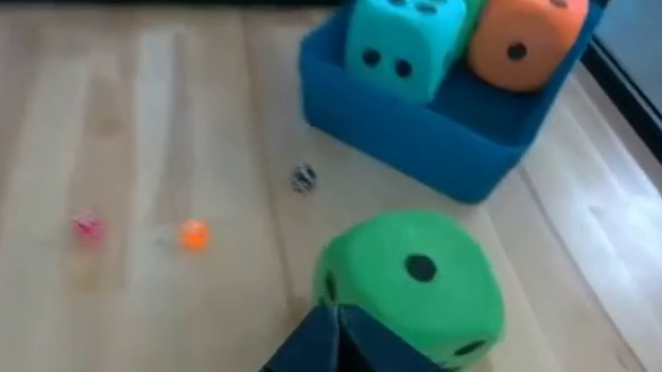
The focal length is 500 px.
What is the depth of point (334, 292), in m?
0.260
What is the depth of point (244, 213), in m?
0.361
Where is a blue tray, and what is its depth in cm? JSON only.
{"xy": [457, 142], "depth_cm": 35.3}
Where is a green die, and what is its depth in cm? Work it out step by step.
Pixel: (401, 266)
Opposite edges: (339, 235), (503, 322)
Span in pixels = √((503 - 339)² + (322 - 235)²) = 186 px
Real span ≈ 9.1 cm
Depth = focal length × real span / span in pixels = 500 × 9.1 / 186 = 24.5 cm
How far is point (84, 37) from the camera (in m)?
0.468
